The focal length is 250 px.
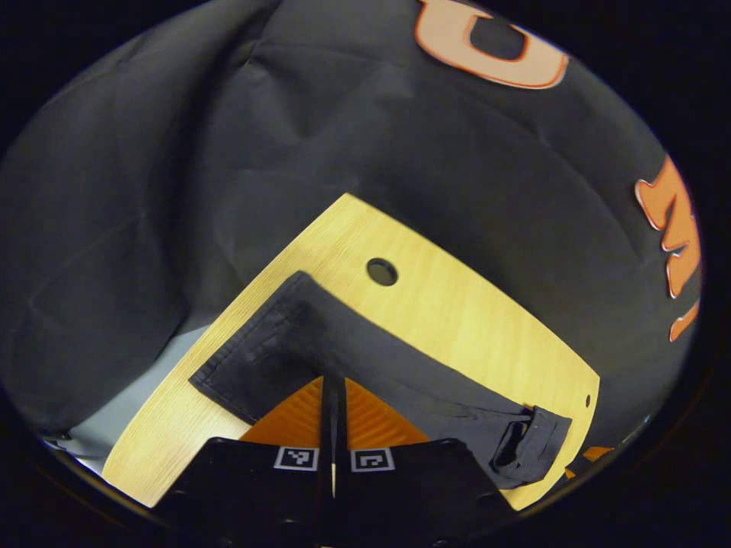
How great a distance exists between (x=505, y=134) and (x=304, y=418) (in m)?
0.403

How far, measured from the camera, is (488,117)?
0.781 ft

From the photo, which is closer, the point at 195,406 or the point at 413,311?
the point at 195,406

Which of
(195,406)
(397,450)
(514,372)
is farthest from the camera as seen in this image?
(514,372)

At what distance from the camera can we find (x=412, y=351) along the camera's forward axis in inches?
12.51

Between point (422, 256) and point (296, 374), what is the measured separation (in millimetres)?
321

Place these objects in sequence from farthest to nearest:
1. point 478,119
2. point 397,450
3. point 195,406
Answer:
point 478,119
point 195,406
point 397,450

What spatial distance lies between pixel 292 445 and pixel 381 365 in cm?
24.1

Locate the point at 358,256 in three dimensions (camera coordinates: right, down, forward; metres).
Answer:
(-0.011, -0.033, 0.388)

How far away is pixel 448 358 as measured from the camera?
1.082ft

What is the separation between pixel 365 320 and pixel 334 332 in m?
0.049

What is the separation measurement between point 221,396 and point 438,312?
334mm

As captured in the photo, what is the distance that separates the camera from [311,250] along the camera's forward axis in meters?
0.362

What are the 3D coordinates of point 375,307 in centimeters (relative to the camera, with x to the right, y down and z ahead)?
(1.5, 5.4, 34.1)

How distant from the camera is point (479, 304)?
42.7cm

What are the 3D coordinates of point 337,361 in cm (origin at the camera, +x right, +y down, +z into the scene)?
(-3.1, 11.9, 27.4)

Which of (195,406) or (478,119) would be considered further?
(478,119)

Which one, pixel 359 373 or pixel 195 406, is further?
pixel 359 373

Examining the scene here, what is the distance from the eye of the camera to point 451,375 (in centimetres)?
31.4

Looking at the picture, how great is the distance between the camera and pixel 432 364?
0.315 m

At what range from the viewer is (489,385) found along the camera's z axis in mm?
324

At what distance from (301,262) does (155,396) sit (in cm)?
28.9

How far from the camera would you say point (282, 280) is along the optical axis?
0.314 meters
